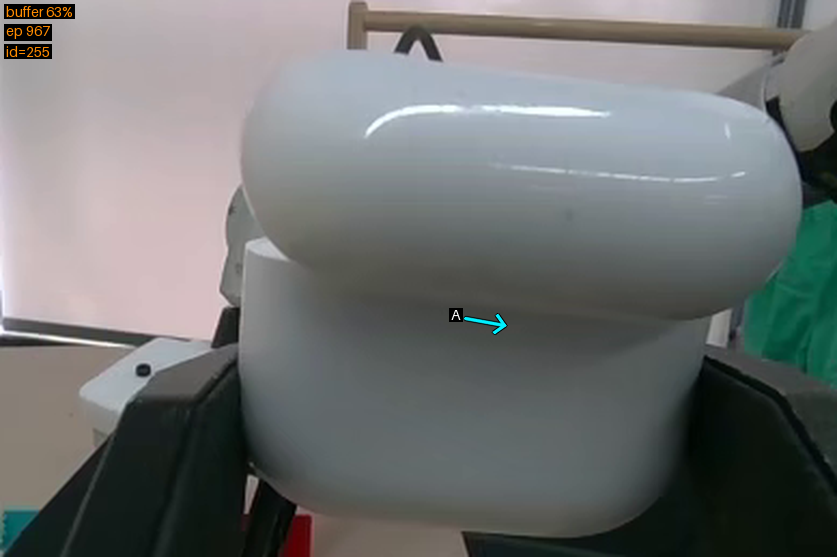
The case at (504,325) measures 4.8 cm across.
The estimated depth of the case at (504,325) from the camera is 8.5 cm.
